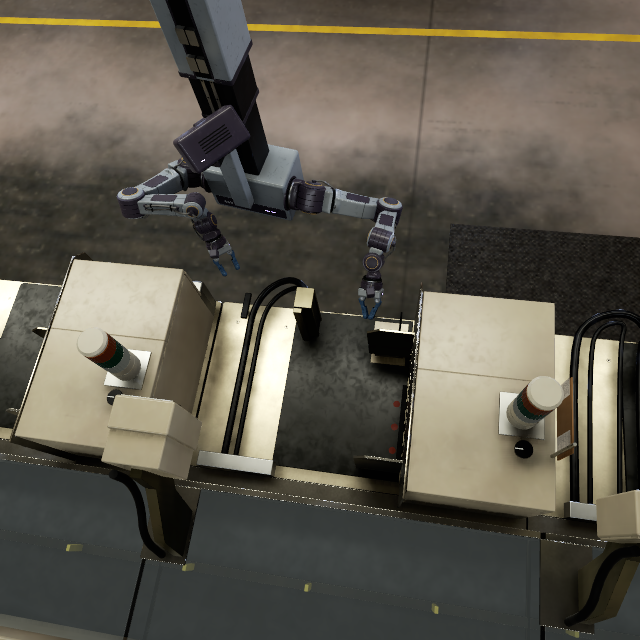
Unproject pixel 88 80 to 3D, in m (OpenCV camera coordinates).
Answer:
(-1.589, -1.644, 3.882)

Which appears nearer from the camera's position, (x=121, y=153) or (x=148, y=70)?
(x=121, y=153)

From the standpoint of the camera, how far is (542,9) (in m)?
3.740

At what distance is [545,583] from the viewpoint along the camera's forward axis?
1.557 m

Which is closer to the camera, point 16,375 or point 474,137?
point 16,375

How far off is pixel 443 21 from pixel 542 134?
110.0 cm

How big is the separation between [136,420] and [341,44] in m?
3.292

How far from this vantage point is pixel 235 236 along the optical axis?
3306 mm

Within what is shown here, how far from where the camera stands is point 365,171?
3391 mm

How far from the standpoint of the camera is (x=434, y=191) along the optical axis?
10.809 ft

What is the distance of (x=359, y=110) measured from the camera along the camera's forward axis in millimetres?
3568

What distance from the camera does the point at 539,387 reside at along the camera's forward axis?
132.5 centimetres

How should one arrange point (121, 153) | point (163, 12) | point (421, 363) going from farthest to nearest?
point (121, 153) > point (421, 363) > point (163, 12)

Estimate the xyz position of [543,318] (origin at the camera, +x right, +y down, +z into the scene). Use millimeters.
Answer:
(649, -4, 1644)

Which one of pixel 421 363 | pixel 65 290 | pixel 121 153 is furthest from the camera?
pixel 121 153

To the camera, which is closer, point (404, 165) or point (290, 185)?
point (290, 185)

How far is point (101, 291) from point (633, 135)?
3.106 meters

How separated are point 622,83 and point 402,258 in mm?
1799

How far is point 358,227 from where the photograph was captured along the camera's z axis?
10.669ft

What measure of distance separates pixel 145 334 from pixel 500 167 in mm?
2427

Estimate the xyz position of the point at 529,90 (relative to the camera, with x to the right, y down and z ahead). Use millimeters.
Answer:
(1297, -1421, 3503)

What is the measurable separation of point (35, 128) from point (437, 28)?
2.756 metres

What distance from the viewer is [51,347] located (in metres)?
1.756
